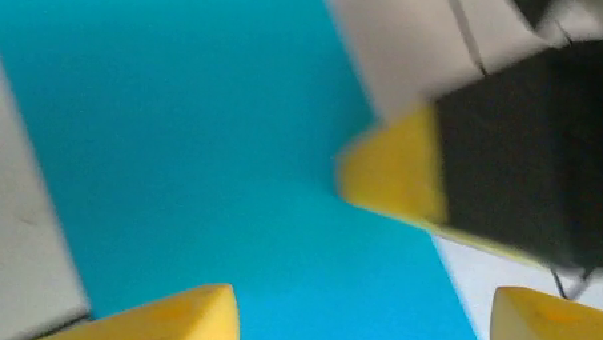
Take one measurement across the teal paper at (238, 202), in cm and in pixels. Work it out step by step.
Physical span ≈ 9.0 cm
Endpoints: (80, 274), (333, 160)
Span in the image = √((333 - 80)² + (274 - 160)²) = 277 px
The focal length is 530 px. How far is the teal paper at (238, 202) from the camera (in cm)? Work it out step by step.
Depth = focal length · physical span / span in the image = 530 · 9.0 / 277 = 17.2 cm
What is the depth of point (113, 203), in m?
0.153
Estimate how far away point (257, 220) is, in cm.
17.7
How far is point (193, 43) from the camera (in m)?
0.180
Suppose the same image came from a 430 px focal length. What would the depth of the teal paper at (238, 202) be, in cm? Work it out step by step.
Depth = focal length · physical span / span in the image = 430 · 9.0 / 277 = 14.0 cm
